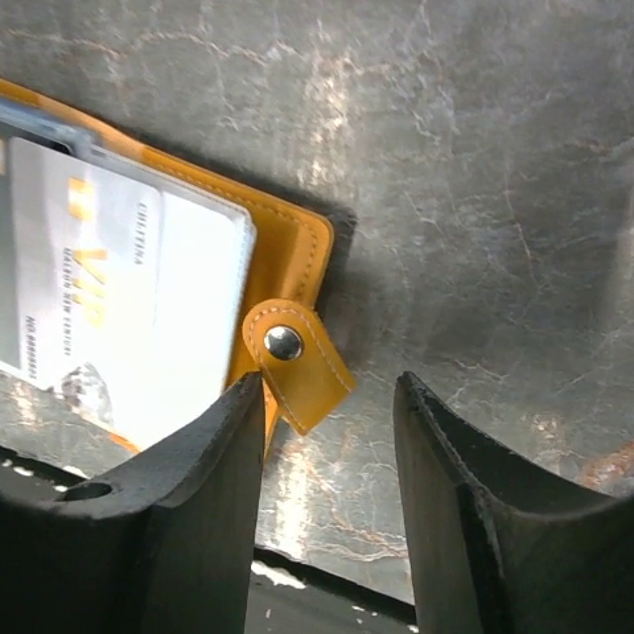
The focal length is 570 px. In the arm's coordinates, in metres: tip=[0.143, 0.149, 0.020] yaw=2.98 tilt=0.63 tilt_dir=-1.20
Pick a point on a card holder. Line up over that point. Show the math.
Card holder: at (308, 379)
Where the gripper would land: (329, 383)
Error right in the image ≈ -0.004 m
Error up in the image ≈ 0.003 m
Image right, in the arm's axes = (cos(yaw), sin(yaw)) = (cos(2.98), sin(2.98)) = (-0.987, 0.161)
Image up, in the arm's axes = (-sin(yaw), cos(yaw)) = (-0.161, -0.987)
Move = error right × image right + error up × image up = -0.004 × (-0.987, 0.161) + 0.003 × (-0.161, -0.987) = (0.003, -0.004) m
Target = tip + move = (0.143, 0.149) + (0.003, -0.004) = (0.146, 0.145) m
Length of the move = √(0.003² + (-0.004)²) = 0.005 m
Lined up before moving (within 0.02 m)? 0.005 < 0.02, so yes
